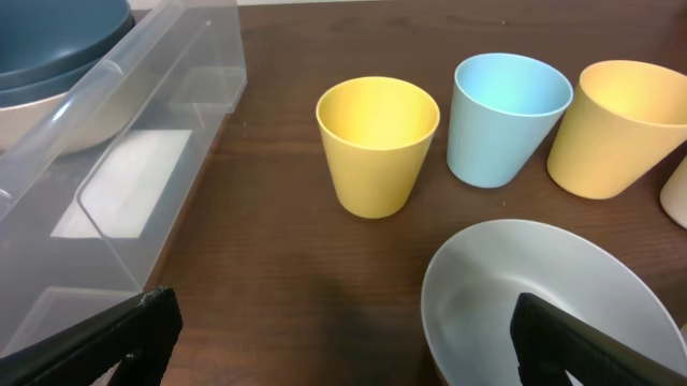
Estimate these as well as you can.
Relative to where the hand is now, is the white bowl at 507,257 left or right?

Right, no doubt.

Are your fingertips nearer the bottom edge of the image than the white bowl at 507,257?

Yes.

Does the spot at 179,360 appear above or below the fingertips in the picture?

The spot at 179,360 appears below the fingertips in the picture.

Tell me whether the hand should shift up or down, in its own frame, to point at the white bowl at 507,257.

Go down.

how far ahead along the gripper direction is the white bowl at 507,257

That'd be 10.9 cm.

